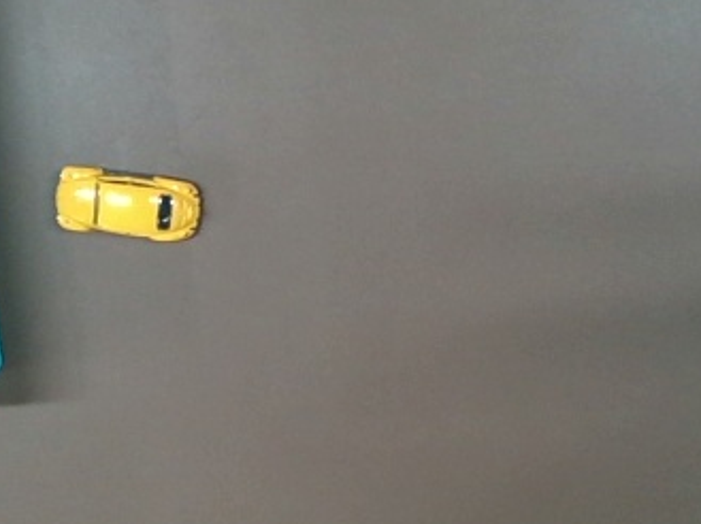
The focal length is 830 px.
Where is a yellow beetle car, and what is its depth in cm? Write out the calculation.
Pixel: (94, 199)
Opposite edges: (56, 195), (202, 212)
Apparent size = sqrt((202 - 56)^2 + (212 - 195)^2) = 147 px
Physical size: about 10.7 cm
Depth = focal length * physical size / apparent size = 830 * 10.7 / 147 = 60.4 cm
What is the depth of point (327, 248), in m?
0.619
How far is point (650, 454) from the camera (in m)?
0.636
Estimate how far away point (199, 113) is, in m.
0.605
